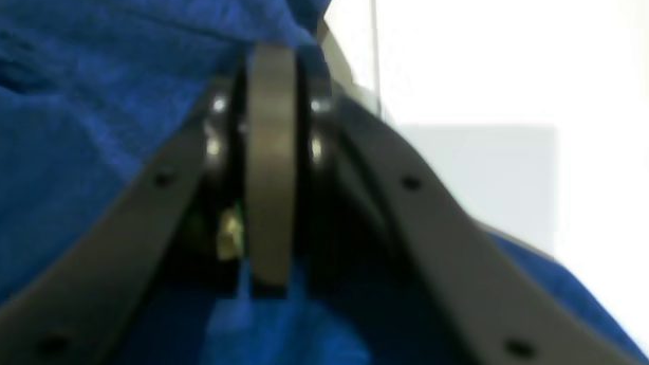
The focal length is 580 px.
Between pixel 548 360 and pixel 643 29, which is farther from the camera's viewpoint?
pixel 643 29

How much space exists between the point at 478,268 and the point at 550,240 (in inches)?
4.30

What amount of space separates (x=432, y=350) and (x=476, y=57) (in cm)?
11.5

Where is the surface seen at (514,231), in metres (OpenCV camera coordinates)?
(0.054, 0.013, 0.170)

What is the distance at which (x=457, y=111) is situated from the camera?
0.551 ft

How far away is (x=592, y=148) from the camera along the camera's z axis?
16.3cm

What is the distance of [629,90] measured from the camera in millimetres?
159

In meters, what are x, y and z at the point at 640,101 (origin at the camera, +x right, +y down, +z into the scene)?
(0.084, -0.022, 0.159)

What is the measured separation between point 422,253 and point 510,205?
10.6 cm

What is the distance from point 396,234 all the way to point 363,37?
0.341 ft

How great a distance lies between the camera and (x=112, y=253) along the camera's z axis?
7.0 cm

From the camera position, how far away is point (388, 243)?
0.254ft

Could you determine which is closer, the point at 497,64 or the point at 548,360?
the point at 548,360

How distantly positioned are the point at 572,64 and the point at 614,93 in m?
0.013

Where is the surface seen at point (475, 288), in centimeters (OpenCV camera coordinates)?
(1.7, 1.2, 6.7)

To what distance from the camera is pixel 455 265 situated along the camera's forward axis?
0.071 m

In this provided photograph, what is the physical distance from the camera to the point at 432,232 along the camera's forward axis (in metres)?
0.076

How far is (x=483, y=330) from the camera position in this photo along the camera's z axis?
0.061m

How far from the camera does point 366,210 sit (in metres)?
0.084

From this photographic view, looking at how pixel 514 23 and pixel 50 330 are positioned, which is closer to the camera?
pixel 50 330

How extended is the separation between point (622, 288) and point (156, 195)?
13.9 cm
